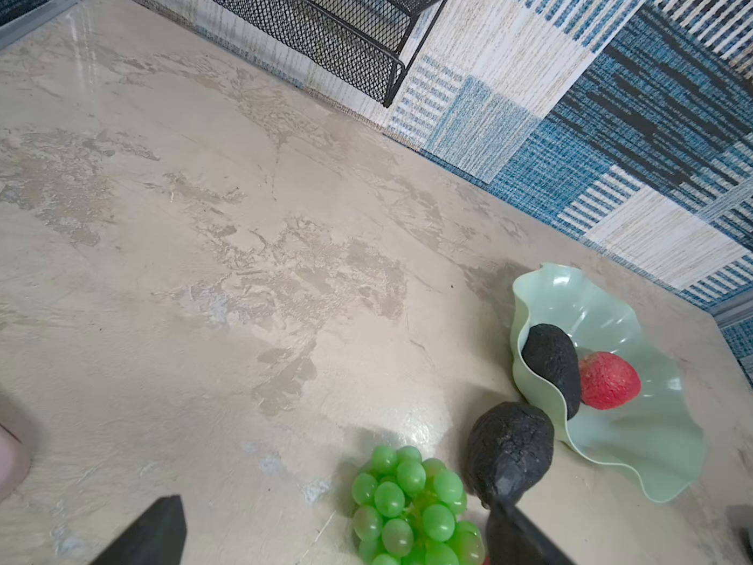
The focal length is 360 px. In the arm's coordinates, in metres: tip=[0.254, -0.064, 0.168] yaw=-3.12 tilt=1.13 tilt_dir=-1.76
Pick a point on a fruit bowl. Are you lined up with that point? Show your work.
Fruit bowl: pixel (645, 439)
Going straight down, the gripper lands at: (222, 561)
Offset right in the picture ≈ 0.407 m
Offset up in the picture ≈ 0.101 m
Picture right, in the arm's axes = (cos(yaw), sin(yaw)) = (cos(-3.12), sin(-3.12)) = (-1.000, -0.022)
Picture up, in the arm's axes = (-sin(yaw), cos(yaw)) = (0.022, -1.000)
Move = offset right · picture right + offset up · picture up = 0.407 · (-1.000, -0.022) + 0.101 · (0.022, -1.000) = (-0.405, -0.110) m
Goal = tip + move = (0.254, -0.064) + (-0.405, -0.110) = (-0.151, -0.174) m
Distance to move = √((-0.405)² + (-0.110)²) = 0.420 m
Lined up (within 0.02 m)? 0.420 ≥ 0.02, so no
